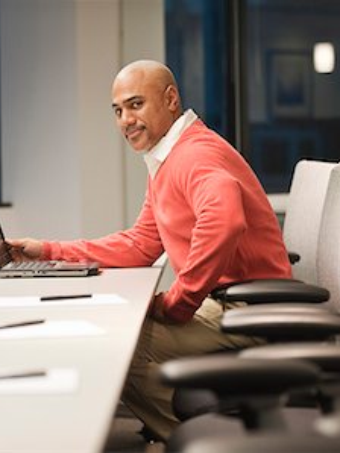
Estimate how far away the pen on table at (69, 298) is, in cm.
339.5
